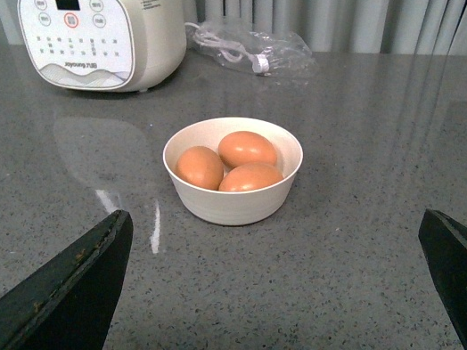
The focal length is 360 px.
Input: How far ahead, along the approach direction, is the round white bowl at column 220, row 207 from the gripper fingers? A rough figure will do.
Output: 0.13 m more.
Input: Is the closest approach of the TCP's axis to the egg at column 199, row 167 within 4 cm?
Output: no
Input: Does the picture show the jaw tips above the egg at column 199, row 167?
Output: No.
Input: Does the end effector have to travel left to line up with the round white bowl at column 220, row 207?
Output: yes
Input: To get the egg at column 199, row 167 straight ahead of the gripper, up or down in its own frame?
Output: Move the gripper down.
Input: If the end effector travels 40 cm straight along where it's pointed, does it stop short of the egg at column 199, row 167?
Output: no
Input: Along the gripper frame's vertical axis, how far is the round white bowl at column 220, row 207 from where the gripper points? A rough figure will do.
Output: Go 0.11 m down.
